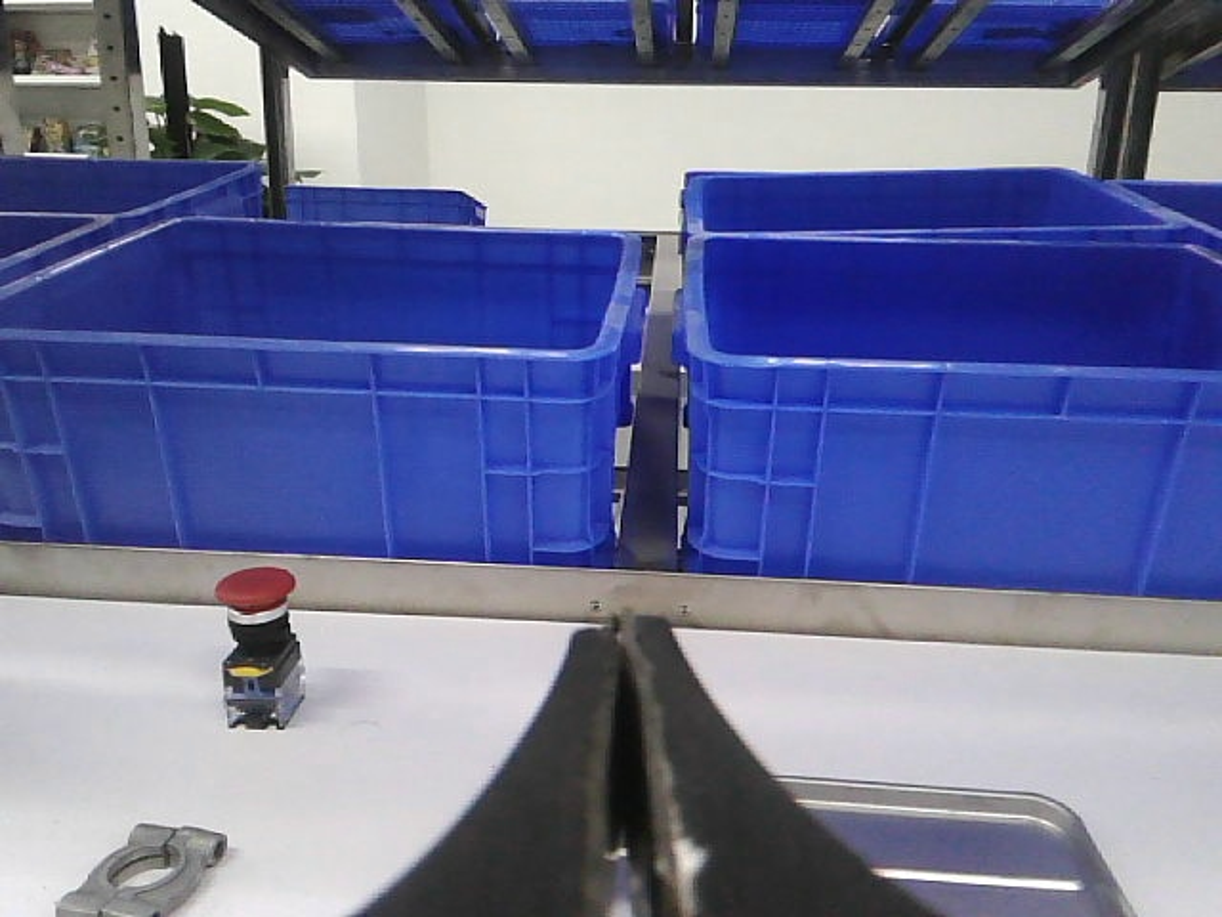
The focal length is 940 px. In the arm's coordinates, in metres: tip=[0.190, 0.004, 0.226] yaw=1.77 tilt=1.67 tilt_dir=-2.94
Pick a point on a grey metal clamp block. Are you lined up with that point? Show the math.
Grey metal clamp block: at (184, 851)
Going straight down, the gripper lands: below the image
Offset right in the image ≈ -0.182 m
Offset up in the image ≈ 0.224 m
Image right, in the arm's axes = (cos(yaw), sin(yaw)) = (cos(1.77), sin(1.77)) = (-0.198, 0.980)
Image up, in the arm's axes = (-sin(yaw), cos(yaw)) = (-0.980, -0.198)
Move = offset right × image right + offset up × image up = -0.182 × (-0.198, 0.980) + 0.224 × (-0.980, -0.198) = (-0.183, -0.223) m
New position = tip + move = (0.190, 0.004) + (-0.183, -0.223) = (0.007, -0.219) m
Length of the move = √((-0.183)² + (-0.223)²) = 0.288 m
Lined up (within 0.02 m)? 0.288 ≥ 0.02, so no
